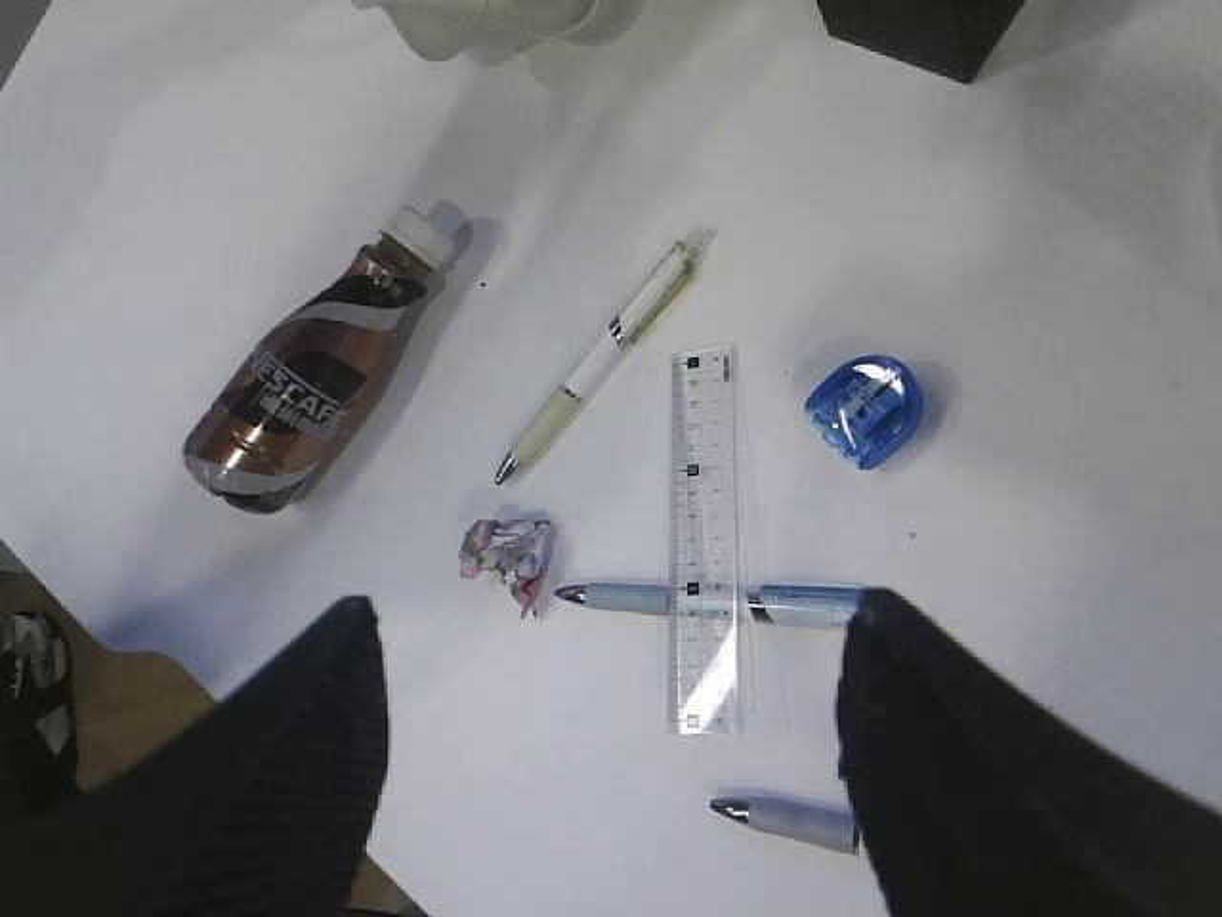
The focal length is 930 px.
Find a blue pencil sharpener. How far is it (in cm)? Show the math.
Position in the image: (863, 409)
Endpoints: (829, 442), (910, 371)
Size in pixels = sqrt((910 - 829)^2 + (442 - 371)^2) = 108 px
True size: about 4.0 cm
Distance = focal length * true size / size in pixels = 930 * 4.0 / 108 = 34.4 cm
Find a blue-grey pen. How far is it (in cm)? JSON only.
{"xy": [795, 606], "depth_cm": 35.9}
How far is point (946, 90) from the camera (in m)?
0.40
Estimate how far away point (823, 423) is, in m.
0.37
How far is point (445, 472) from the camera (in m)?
0.46
